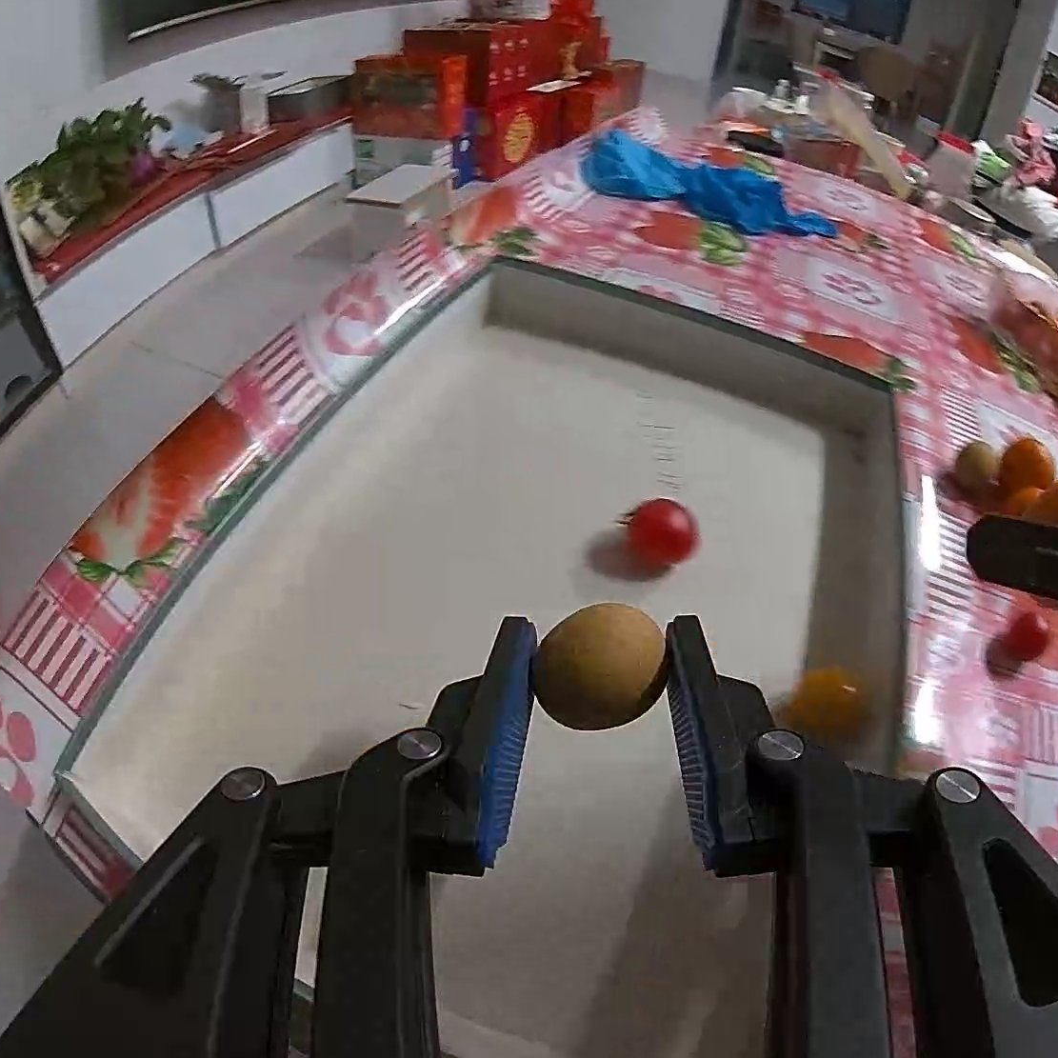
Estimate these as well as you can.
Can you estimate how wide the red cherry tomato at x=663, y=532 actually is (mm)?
25 millimetres
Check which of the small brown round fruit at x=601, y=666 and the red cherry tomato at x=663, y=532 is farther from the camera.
The red cherry tomato
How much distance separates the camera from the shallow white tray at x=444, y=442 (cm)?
23.4 centimetres
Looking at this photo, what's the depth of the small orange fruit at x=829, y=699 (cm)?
16.1 centimetres
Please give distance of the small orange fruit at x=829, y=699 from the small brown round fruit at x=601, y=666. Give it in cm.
9.5 centimetres
